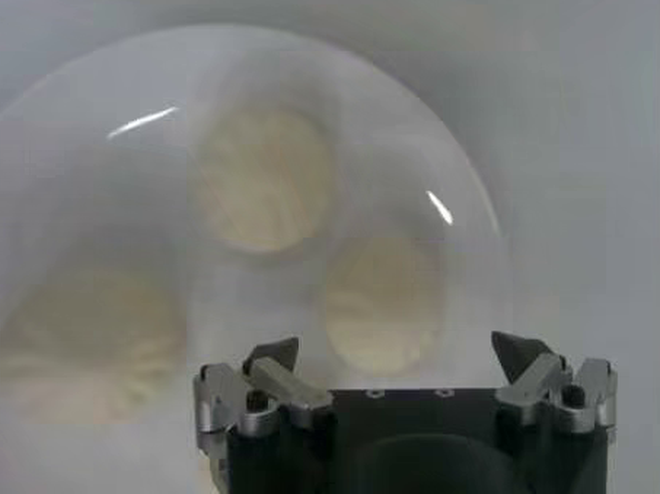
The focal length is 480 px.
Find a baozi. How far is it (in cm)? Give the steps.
Position in the image: (380, 303)
Edge pixels: (384, 233), (384, 375)
Size in pixels = 375 − 233 = 142 px
Actual size ≈ 8.8 cm
Depth = focal length × actual size ÷ size in pixels = 480 × 8.8 ÷ 142 = 29.7 cm
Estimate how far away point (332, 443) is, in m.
0.140
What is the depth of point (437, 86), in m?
0.323
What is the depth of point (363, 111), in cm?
28.9
